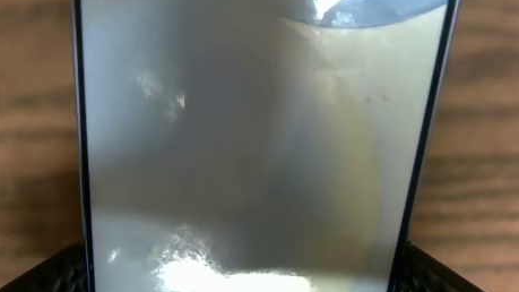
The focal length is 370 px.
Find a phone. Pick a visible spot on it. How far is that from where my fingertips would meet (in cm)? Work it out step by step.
Where the fingertips would meet: at (229, 266), depth ~ 9.5 cm
Phone: at (262, 37), depth ~ 8.1 cm
Forward = object depth - fingertip depth = 8.1 - 9.5 = -1.4 cm
Right of the fingertips ~ 0.8 cm
Down from the fingertips ~ -5.5 cm
Distance = sqrt(forward**2 + right**2 + down**2) = sqrt((-1.4)**2 + 0.8**2 + (-5.5)**2) = 5.7 cm
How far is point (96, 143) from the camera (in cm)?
8.4
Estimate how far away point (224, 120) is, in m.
0.084
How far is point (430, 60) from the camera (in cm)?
8.3
